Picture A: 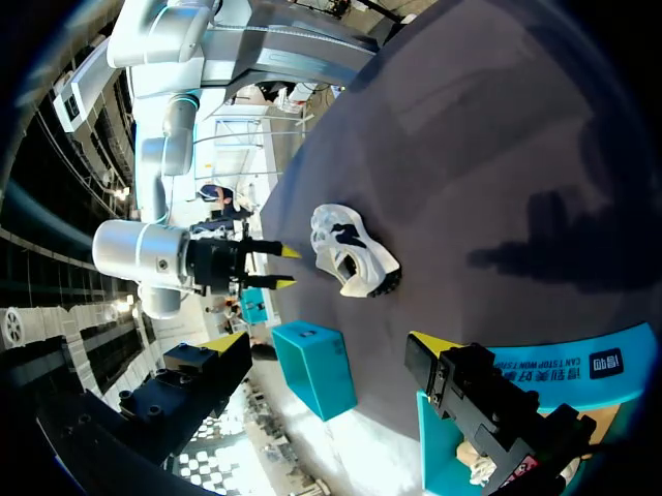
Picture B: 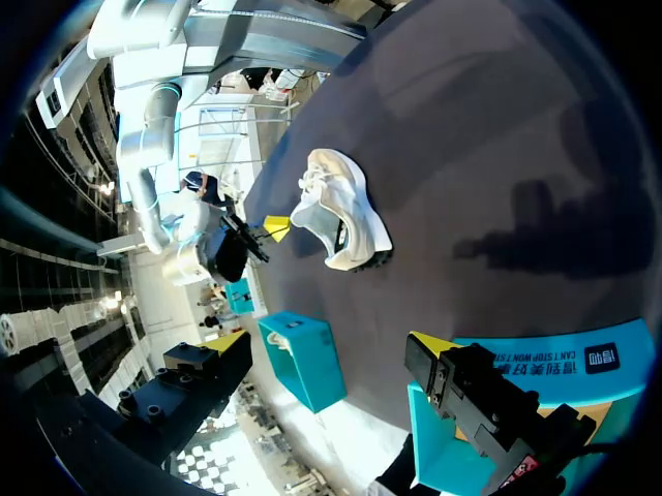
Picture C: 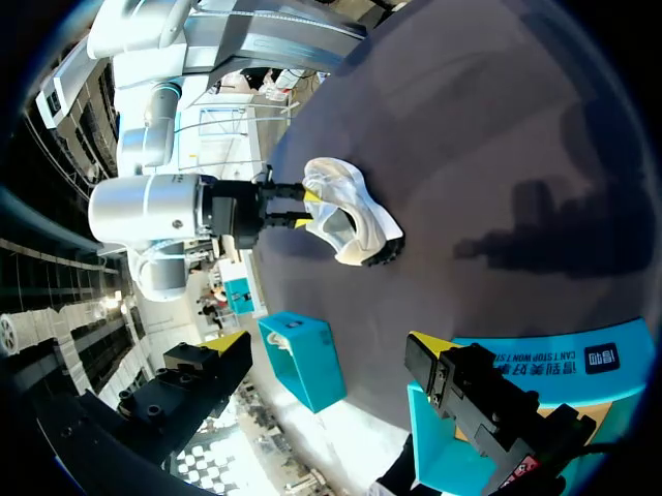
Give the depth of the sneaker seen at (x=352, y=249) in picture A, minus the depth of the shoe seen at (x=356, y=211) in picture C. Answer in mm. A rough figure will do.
69 mm
